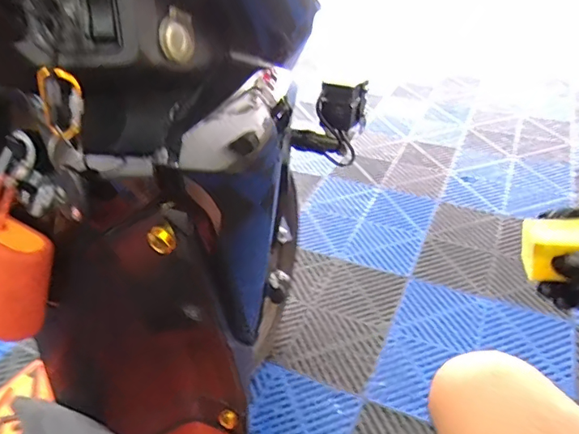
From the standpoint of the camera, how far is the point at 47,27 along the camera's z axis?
0.338m

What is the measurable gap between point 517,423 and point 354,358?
2.179 ft

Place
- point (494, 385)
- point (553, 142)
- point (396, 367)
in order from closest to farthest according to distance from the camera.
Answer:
point (494, 385) → point (396, 367) → point (553, 142)

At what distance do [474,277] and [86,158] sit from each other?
1.108 meters

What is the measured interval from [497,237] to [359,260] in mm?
414

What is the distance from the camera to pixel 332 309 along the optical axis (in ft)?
3.948

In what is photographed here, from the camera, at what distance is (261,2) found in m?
0.430

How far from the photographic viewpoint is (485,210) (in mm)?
1519

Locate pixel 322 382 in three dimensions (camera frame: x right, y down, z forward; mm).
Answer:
(71, 355, 1034)

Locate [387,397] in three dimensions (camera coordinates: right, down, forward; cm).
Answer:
(20.4, 37.5, 100.5)

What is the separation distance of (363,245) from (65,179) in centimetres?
107.4

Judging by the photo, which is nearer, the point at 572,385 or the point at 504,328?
the point at 572,385

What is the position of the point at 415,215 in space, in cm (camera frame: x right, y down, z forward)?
(38.7, -0.4, 147.6)

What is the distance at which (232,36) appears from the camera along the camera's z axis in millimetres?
435

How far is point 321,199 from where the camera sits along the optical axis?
1.541 meters

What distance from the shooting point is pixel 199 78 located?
423 millimetres

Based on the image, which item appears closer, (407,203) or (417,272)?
(417,272)

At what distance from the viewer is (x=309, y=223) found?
144.8cm

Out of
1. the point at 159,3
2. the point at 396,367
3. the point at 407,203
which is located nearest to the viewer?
the point at 159,3

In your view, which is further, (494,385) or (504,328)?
(504,328)

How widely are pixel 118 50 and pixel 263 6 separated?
5.57 inches

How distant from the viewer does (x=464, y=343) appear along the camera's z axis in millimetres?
1122

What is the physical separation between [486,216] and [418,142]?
46.1 cm
